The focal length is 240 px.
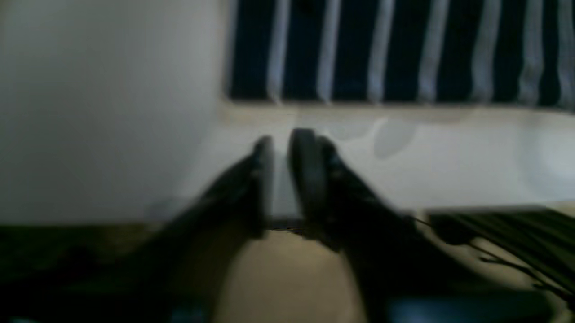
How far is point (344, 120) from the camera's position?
5.03 inches

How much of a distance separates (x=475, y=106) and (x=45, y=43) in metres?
0.23

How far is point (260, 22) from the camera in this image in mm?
121

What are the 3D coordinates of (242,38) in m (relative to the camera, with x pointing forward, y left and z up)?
(0.123, 0.025, 0.063)

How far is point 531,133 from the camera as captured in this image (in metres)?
0.13

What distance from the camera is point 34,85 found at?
0.13m

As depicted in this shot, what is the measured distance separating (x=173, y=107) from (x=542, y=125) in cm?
19.8

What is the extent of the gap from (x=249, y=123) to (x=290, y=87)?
0.03m

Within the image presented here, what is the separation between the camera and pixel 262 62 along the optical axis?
124 mm

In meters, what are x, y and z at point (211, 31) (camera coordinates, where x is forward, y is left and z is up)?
(0.123, 0.041, 0.067)

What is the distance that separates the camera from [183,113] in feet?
0.42

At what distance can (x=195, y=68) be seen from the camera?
0.413 ft

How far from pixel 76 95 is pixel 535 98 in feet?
0.80

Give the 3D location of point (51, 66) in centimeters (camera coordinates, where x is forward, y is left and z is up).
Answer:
(12.9, 12.9, 5.3)

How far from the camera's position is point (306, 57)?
0.12 metres

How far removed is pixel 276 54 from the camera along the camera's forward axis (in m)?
0.12

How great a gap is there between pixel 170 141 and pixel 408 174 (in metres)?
0.13

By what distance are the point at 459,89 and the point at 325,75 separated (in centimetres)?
6.9
